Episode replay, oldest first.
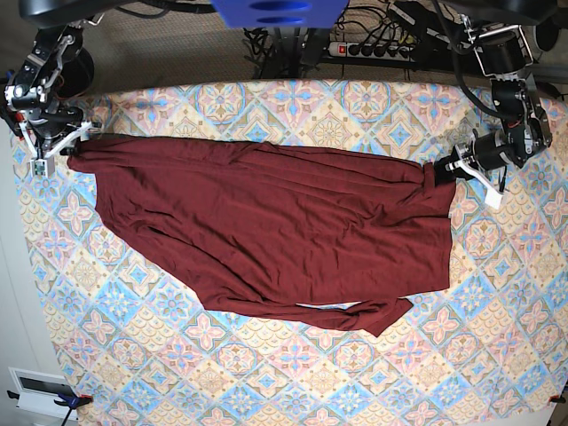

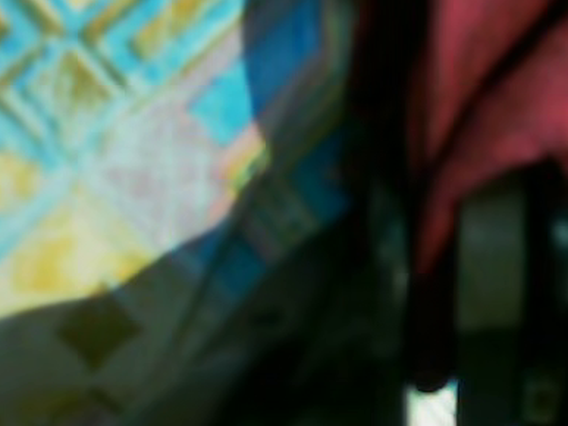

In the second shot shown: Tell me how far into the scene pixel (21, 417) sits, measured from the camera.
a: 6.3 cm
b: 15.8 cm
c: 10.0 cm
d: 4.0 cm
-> c
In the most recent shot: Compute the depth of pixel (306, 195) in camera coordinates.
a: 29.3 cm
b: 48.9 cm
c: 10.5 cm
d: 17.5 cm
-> c
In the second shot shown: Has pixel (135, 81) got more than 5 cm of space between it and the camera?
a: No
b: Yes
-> b
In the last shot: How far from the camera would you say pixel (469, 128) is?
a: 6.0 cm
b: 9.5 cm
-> b
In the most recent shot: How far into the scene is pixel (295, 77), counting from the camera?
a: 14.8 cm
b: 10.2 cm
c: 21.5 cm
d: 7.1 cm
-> b
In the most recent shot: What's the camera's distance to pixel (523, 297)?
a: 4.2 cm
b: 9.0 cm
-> b
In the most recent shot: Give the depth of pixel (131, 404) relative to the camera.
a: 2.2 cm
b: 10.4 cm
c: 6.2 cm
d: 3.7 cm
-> b
